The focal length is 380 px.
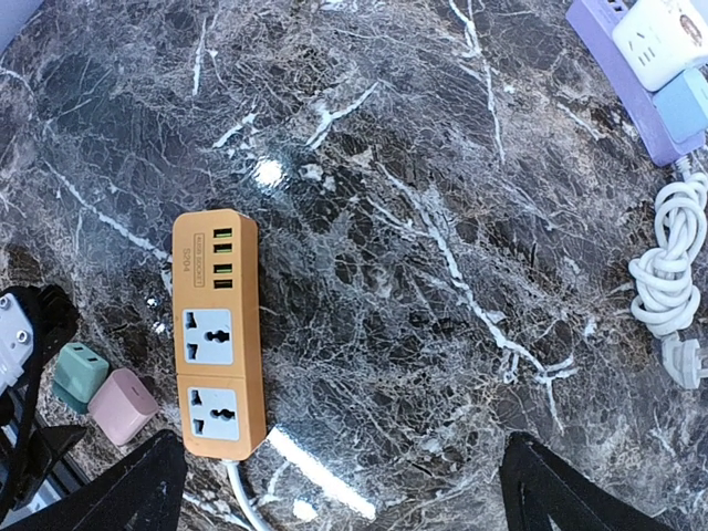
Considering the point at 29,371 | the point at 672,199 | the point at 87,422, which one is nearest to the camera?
the point at 29,371

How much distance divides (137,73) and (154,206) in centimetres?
13.5

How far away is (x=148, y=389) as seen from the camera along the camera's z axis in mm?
252

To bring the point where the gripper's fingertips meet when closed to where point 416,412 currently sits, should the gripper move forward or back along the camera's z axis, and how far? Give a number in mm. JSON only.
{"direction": "forward", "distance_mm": 141}

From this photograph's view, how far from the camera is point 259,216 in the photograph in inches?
10.02

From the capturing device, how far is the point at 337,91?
25.7 cm

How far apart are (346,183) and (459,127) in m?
0.090

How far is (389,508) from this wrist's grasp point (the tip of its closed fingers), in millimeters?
184

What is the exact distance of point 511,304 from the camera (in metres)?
0.234

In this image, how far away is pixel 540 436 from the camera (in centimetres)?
22.4

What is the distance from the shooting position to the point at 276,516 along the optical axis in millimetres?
236

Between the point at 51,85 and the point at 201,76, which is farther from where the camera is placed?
the point at 51,85

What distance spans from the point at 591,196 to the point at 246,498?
33.1 cm

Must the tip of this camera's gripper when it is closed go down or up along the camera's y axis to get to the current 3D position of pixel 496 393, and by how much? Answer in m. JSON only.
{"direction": "down", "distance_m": 0.033}

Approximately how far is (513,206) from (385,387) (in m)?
0.149

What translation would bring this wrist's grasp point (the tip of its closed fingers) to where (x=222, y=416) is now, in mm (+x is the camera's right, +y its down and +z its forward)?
(-76, 42, 124)

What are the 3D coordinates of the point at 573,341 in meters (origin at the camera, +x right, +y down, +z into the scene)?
(0.160, 0.052, 0.228)

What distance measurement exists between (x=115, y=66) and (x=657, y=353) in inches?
20.88

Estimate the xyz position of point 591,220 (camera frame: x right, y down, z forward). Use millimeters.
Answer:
(178, -33, 233)

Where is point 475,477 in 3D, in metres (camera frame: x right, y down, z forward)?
(0.092, 0.147, 0.226)

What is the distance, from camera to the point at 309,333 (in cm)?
24.5

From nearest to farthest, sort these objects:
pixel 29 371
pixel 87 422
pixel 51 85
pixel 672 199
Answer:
pixel 29 371, pixel 672 199, pixel 87 422, pixel 51 85

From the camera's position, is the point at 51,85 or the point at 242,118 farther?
the point at 51,85

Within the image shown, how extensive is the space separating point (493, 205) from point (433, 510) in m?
0.218

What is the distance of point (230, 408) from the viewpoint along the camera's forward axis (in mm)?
215

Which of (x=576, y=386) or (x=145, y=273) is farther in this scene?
(x=145, y=273)

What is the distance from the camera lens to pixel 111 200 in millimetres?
268
